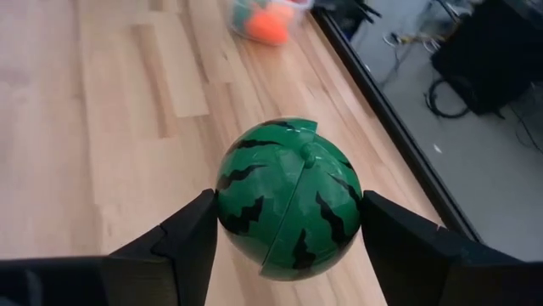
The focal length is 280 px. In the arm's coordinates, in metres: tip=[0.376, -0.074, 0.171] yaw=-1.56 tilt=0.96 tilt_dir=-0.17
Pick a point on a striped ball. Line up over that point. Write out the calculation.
Striped ball: at (288, 197)
Spot straight below the gripper: (296, 202)
Error right in the picture ≈ -0.009 m
Error up in the picture ≈ -0.006 m
Picture right, in the arm's axes = (cos(yaw), sin(yaw)) = (cos(-1.56), sin(-1.56)) = (0.011, -1.000)
Picture up, in the arm's axes = (-sin(yaw), cos(yaw)) = (1.000, 0.011)
Move = error right × picture right + error up × picture up = -0.009 × (0.011, -1.000) + (-0.006) × (1.000, 0.011) = (-0.006, 0.009) m
Goal = tip + move = (0.376, -0.074) + (-0.006, 0.009) = (0.370, -0.065) m
Distance to move = √((-0.006)² + 0.009²) = 0.011 m
Lined up before the move (within 0.02 m)? 0.011 < 0.02, so yes
